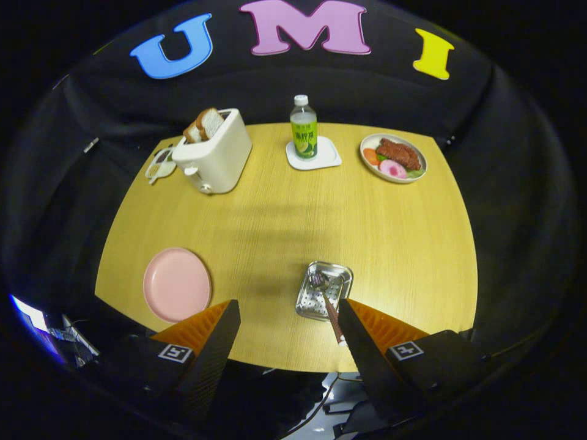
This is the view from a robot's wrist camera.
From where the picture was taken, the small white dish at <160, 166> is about 60.8 cm away.
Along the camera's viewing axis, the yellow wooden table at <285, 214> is 44.3 cm out.
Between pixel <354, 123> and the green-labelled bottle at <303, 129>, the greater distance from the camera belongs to pixel <354, 123>.
